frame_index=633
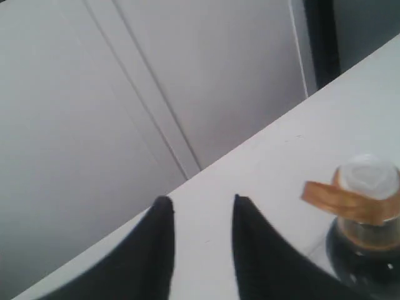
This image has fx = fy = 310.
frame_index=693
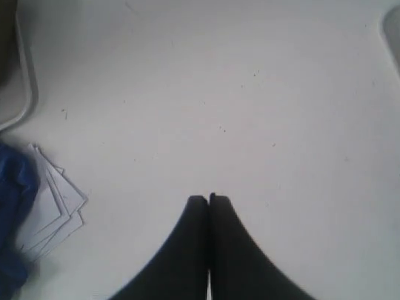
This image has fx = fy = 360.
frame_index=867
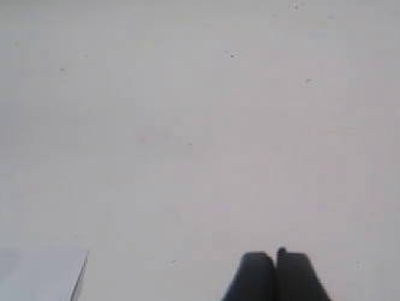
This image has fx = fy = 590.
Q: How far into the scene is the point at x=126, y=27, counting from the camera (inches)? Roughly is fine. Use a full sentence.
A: Relative to the camera, the point at x=126, y=27 sits at a depth of 17 inches.
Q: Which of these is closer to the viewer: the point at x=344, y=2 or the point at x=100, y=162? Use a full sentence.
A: From the camera's viewpoint, the closer of the point at x=344, y=2 and the point at x=100, y=162 is the point at x=100, y=162.
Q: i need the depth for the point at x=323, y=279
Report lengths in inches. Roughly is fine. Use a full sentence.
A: In camera coordinates, the point at x=323, y=279 has a depth of 10 inches.
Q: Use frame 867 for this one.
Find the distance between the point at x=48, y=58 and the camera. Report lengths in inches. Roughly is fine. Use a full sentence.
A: The estimated depth of the point at x=48, y=58 from the camera is 16 inches.
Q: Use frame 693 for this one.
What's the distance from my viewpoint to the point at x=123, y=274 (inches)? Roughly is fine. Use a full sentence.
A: The point at x=123, y=274 appears at a camera distance of 16 inches.
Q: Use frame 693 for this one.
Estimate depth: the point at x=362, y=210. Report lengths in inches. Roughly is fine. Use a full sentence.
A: The distance from the camera to the point at x=362, y=210 comes out to 14 inches.
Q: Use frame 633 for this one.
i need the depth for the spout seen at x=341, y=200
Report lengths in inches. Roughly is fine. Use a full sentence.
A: The spout seen at x=341, y=200 appears at a camera distance of 7 inches.
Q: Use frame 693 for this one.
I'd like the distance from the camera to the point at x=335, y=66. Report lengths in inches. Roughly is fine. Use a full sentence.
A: The camera depth at the point at x=335, y=66 is 15 inches.
